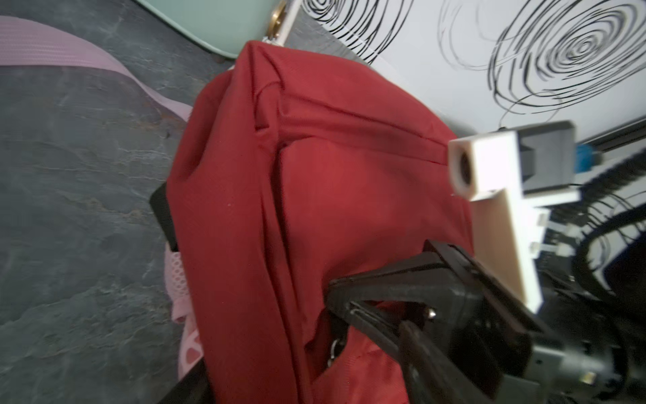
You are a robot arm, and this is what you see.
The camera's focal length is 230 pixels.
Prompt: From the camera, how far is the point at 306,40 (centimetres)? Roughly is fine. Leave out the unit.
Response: 34

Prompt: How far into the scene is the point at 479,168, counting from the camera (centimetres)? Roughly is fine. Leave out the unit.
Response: 11

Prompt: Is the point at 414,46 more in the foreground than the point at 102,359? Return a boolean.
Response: false

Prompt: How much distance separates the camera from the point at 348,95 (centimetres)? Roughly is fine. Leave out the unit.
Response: 18

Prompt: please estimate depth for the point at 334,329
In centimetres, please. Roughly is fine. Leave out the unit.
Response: 15

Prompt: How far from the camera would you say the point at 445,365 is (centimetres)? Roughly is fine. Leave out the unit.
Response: 7

